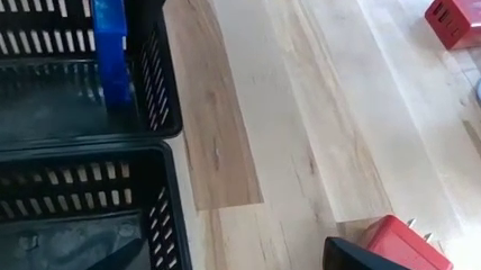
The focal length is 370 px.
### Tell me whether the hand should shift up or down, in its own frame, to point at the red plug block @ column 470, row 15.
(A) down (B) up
(B) up

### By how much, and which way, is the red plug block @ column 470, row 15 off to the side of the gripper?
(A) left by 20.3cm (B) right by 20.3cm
(B) right by 20.3cm

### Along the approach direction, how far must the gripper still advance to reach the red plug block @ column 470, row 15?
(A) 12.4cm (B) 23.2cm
(B) 23.2cm

